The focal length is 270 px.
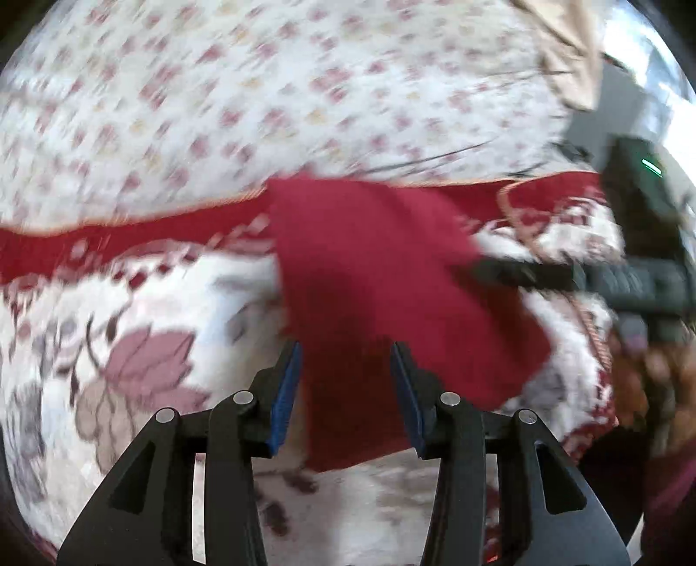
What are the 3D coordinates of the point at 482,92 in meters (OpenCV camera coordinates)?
(0.281, -0.393, 0.386)

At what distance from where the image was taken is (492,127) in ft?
1.329

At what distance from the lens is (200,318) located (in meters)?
0.193

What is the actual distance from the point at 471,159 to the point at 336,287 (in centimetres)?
41.7

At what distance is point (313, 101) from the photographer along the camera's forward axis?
29.8 centimetres

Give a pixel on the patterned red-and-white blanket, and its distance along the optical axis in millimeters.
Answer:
(144, 348), 164 millimeters

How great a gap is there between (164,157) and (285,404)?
0.343 m

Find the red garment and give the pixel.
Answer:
(383, 279)

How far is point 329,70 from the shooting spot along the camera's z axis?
0.953 ft

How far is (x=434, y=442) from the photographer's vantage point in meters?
0.063

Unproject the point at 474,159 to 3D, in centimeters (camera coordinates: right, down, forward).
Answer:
(24.3, -23.5, 41.8)

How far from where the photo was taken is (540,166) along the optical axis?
0.453m

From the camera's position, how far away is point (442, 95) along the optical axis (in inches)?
14.25

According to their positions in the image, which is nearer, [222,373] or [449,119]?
[222,373]

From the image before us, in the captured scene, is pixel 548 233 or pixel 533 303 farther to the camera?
pixel 548 233

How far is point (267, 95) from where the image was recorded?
0.274m

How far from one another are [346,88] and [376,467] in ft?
1.415

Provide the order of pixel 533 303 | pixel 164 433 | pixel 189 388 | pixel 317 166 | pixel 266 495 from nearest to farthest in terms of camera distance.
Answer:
pixel 164 433 → pixel 266 495 → pixel 189 388 → pixel 533 303 → pixel 317 166

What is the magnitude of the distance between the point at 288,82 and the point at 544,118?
2.072ft
